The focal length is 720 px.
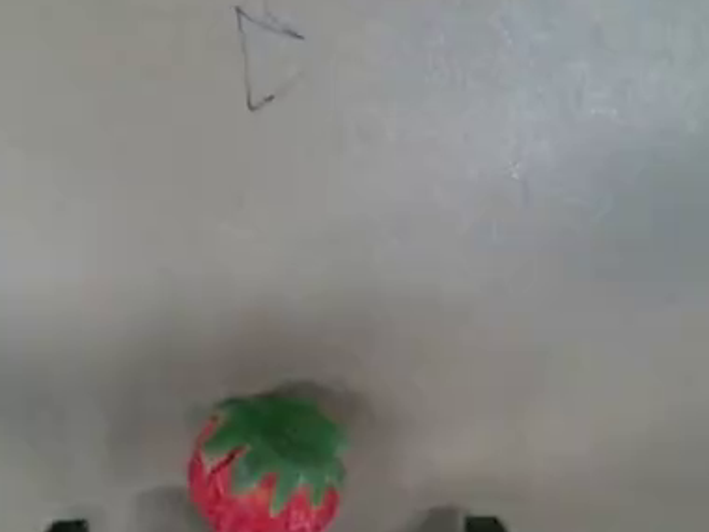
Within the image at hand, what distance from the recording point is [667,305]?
0.521 feet

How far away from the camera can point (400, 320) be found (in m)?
0.158

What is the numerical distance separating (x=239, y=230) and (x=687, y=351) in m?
0.101

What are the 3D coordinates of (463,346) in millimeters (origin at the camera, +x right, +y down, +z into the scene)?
(24, 18, 159)

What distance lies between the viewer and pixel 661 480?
16.0cm

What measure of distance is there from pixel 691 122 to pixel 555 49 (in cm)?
3.3

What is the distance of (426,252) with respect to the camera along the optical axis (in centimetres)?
15.8

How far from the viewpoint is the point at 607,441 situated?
0.160 metres

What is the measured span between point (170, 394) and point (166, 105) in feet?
0.208

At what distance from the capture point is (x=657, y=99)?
157 millimetres

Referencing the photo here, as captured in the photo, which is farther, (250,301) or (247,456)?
(250,301)

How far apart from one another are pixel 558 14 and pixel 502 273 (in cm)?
5.6

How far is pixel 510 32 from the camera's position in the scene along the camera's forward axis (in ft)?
0.512

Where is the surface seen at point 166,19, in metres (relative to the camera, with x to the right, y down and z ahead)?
(-0.041, -0.053, 0.155)

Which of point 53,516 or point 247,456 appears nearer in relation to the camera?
point 247,456

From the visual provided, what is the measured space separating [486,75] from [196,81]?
6.2 centimetres

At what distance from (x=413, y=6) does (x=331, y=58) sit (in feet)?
0.068

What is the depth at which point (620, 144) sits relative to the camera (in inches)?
6.19

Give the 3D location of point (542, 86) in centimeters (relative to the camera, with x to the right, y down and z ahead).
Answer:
(4.0, -3.8, 15.7)

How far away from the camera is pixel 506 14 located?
0.156 meters
